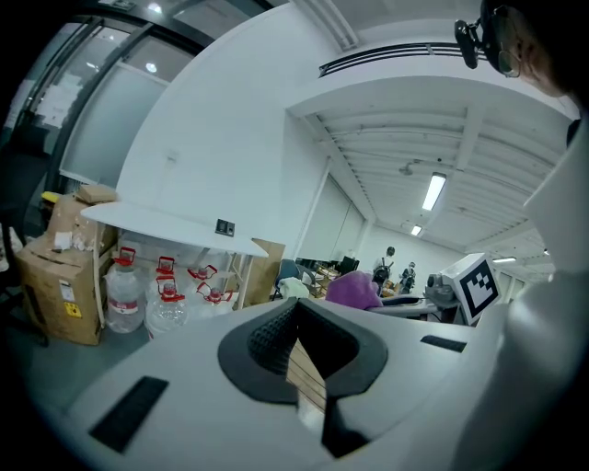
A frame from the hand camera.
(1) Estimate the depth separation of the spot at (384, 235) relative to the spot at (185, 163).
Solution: about 398 centimetres
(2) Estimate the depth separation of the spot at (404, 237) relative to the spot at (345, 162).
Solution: about 191 centimetres
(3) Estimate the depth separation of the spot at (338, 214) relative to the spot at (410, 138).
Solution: about 222 centimetres
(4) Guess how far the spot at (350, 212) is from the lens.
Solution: about 409 centimetres
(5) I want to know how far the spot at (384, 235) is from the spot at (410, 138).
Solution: about 432 centimetres
